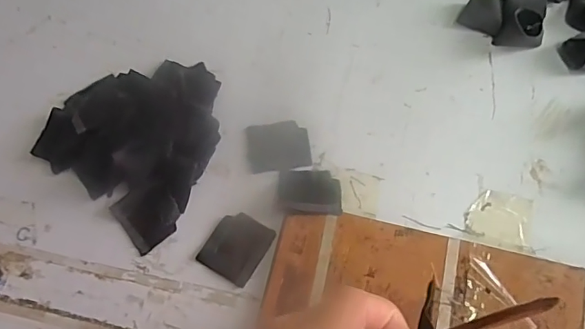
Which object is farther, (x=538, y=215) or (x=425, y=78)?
(x=425, y=78)

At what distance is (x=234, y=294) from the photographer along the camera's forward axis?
394mm

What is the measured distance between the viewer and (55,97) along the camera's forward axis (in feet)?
1.540

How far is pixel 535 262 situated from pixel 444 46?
8.78 inches

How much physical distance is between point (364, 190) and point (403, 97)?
4.07 inches

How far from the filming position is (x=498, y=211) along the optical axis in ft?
1.357

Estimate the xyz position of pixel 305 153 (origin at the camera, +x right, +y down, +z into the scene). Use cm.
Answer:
(1.2, -1.0, 43.8)

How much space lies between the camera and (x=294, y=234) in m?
0.398

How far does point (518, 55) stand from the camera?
469 mm

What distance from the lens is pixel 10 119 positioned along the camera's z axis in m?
0.464

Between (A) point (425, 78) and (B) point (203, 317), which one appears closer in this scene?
(B) point (203, 317)

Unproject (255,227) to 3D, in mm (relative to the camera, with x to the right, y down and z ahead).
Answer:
(-32, 54, 411)

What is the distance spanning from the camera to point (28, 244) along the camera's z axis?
41.9cm

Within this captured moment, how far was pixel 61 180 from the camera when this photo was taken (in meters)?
0.437

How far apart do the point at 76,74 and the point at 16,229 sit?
0.161m

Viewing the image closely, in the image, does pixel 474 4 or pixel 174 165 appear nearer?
pixel 174 165

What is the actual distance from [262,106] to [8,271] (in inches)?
10.54

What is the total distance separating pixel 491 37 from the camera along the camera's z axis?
1.564 ft

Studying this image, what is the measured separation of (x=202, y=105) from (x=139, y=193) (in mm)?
96

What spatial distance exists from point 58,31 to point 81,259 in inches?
9.85

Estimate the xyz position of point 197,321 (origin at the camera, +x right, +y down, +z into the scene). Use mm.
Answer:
(-78, 129, 390)
